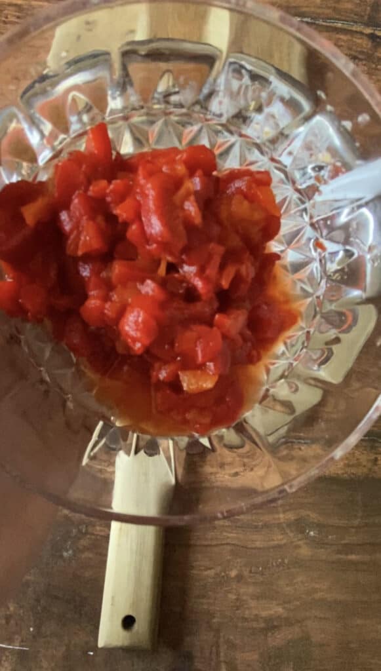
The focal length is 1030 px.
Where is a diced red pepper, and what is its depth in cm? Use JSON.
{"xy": [138, 329], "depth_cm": 41.2}
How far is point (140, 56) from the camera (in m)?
0.456
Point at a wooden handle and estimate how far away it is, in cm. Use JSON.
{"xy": [134, 554], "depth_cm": 45.2}
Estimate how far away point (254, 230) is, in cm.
43.3
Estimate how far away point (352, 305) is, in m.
0.450
